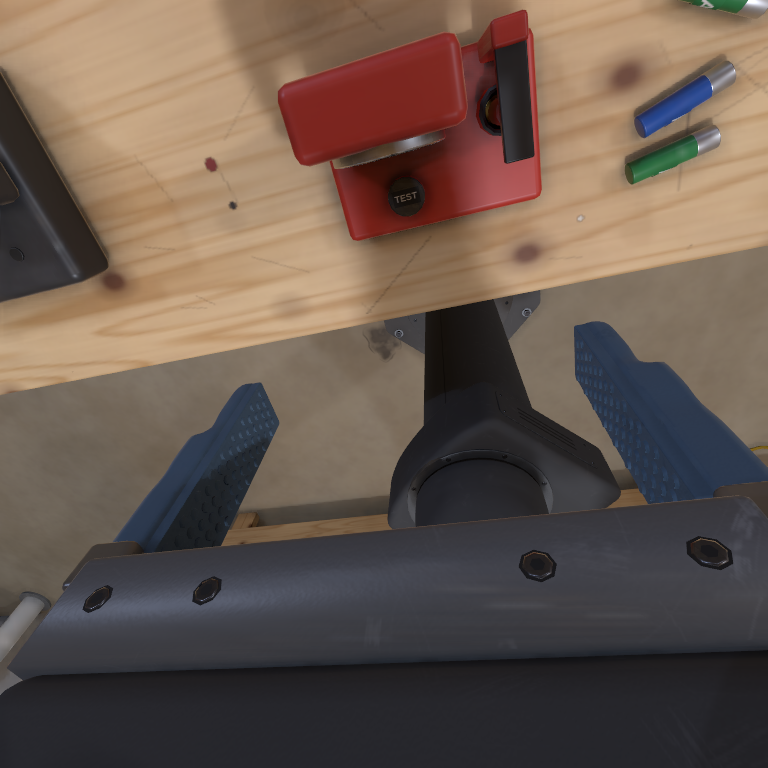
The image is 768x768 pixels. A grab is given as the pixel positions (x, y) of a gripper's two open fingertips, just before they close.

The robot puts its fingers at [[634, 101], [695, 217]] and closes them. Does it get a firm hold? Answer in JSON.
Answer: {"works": false, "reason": "blocked"}

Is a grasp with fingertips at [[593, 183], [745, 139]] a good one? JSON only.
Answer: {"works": true}

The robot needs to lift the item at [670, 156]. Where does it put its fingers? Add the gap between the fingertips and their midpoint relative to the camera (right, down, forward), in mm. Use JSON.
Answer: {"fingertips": [[606, 176], [732, 129]], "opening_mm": 72, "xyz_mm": [178, -145, 269]}

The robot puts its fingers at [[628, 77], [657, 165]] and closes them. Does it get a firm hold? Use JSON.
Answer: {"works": false, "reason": "blocked"}

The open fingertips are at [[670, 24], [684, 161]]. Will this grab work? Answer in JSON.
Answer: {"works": false, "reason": "blocked"}

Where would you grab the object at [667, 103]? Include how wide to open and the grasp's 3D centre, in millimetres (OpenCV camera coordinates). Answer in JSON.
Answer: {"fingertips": [[602, 135], [762, 64]], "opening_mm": 86, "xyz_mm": [175, -168, 255]}

